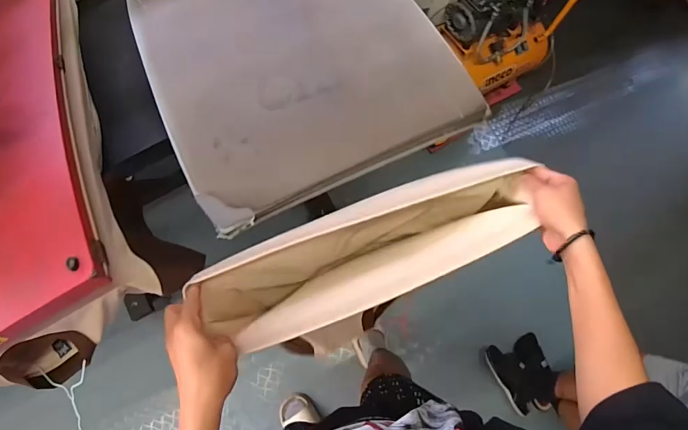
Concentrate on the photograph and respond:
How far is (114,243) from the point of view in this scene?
1.522ft

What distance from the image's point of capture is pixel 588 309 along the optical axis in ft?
1.27

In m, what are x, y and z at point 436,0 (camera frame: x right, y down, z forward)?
(0.399, -0.978, 1.721)

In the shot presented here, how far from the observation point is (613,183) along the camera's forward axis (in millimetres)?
1320

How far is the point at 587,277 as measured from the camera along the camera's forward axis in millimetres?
393

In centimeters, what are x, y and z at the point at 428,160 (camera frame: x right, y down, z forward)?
(30.4, -20.2, 152.7)

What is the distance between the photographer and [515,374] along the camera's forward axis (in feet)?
4.21

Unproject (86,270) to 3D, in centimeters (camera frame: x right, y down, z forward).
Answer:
(-24.9, 4.8, 35.2)

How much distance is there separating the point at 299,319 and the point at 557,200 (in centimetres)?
31.9

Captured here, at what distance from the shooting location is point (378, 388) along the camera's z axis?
0.72 metres

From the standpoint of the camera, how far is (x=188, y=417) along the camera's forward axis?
36.4 cm

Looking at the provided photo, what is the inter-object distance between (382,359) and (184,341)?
0.77 meters

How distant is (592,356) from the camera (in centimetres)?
37.1

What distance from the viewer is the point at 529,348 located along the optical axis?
135.0 cm
